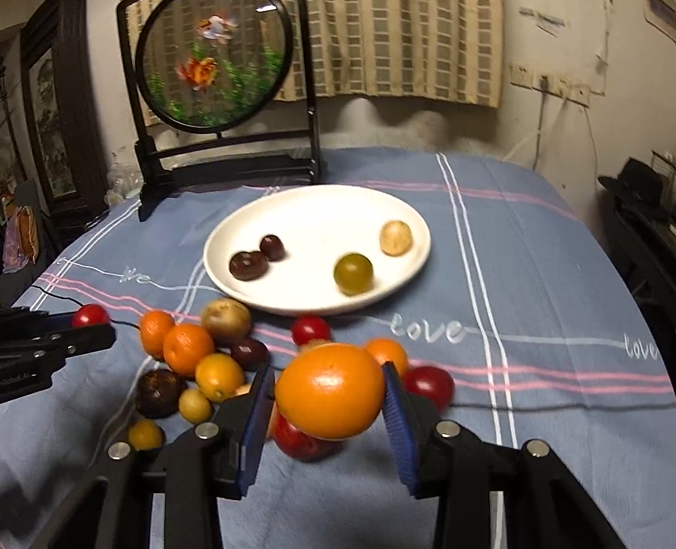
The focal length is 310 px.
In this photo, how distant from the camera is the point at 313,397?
9.3 cm

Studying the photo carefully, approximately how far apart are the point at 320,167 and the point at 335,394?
0.457 metres

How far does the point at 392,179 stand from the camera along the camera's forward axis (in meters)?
0.497

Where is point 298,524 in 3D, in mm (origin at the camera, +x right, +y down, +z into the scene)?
(-23, 152, 144)

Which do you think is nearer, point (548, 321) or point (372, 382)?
point (372, 382)

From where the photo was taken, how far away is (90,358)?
249 millimetres

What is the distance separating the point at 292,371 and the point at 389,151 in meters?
0.610

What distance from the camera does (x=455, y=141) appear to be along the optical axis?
0.997 m

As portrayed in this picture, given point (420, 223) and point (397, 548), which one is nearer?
point (397, 548)

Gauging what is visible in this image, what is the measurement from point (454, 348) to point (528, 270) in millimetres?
150

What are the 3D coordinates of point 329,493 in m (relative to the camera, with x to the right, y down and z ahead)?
(-0.004, 0.139, 0.162)

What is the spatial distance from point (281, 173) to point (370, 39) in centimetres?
64.7

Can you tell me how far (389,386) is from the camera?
0.101 m

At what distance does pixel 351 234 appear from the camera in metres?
0.385

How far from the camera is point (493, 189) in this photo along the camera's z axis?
0.452 m

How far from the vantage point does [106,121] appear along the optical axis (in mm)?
1141

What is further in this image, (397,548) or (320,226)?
(320,226)

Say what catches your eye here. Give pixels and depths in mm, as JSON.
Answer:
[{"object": "orange", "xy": [331, 396], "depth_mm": 92}, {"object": "worktop", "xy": [536, 275], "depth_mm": 296}, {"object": "pale tan fruit", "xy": [395, 237], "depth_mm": 329}, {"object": "green fruit", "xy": [352, 273], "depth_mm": 280}, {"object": "white plate", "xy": [414, 266], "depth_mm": 285}]
